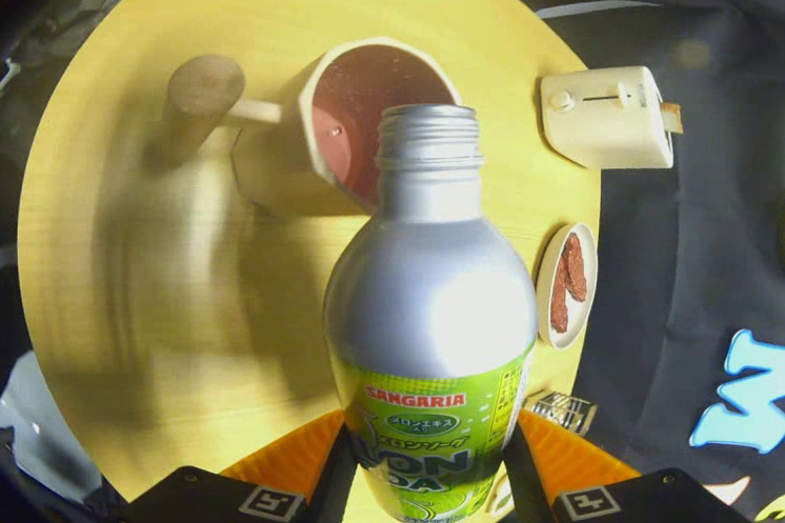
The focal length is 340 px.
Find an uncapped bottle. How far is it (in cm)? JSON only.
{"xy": [428, 306], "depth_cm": 7.9}
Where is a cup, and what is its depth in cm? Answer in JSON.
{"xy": [340, 132], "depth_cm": 21.3}
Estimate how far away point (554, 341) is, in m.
0.456
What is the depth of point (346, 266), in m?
0.089
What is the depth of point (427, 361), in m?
0.079
